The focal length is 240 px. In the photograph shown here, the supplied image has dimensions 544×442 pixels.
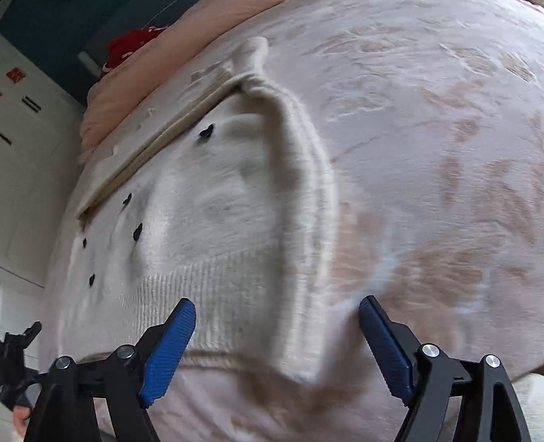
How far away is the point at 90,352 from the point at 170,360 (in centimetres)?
24.6

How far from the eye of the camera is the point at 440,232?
102 millimetres

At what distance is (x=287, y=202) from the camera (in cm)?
15.6

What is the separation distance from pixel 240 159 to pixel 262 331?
142mm

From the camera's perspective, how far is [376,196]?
0.130 m

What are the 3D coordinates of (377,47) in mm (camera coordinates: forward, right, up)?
(212, 120, 205)

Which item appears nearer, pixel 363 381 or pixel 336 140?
pixel 363 381

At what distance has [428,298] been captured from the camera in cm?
9.2

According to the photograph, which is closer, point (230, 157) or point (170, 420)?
point (170, 420)

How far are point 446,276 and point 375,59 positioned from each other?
227mm

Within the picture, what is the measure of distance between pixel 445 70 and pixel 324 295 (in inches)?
8.78

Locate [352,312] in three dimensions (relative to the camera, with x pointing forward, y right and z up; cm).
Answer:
(10.8, 3.9, -4.4)

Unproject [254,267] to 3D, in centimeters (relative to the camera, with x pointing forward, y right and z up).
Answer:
(14.7, -1.1, -2.8)

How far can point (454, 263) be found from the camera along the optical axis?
9.1 centimetres

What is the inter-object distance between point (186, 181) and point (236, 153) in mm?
62

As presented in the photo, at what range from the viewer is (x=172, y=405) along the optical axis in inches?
5.06

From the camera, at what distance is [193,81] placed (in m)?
0.456

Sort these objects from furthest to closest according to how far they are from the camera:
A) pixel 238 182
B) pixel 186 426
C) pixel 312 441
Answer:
pixel 238 182, pixel 186 426, pixel 312 441

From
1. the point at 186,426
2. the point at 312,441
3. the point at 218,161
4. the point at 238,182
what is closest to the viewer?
the point at 312,441

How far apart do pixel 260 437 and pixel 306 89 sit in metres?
0.288

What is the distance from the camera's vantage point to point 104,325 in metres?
0.208

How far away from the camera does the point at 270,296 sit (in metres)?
0.132
